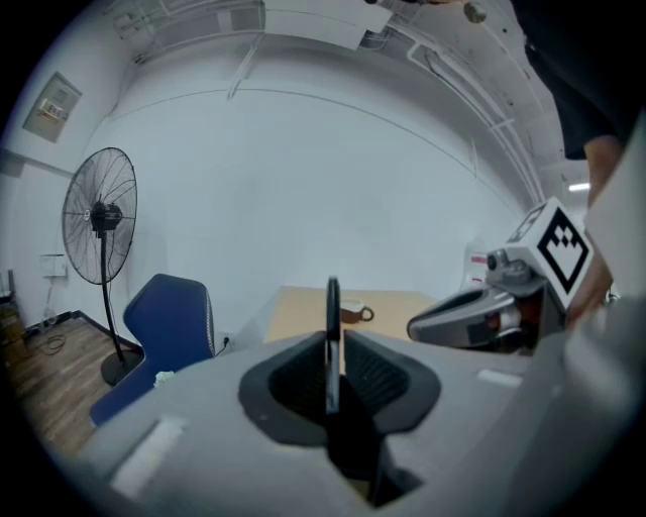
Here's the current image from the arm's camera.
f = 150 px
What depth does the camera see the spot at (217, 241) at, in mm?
771 mm
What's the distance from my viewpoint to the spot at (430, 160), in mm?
1126 mm
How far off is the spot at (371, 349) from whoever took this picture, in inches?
2.9 in
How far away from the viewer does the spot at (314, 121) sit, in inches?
34.3 in
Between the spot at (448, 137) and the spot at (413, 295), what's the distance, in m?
1.828 m
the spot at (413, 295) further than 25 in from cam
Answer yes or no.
yes
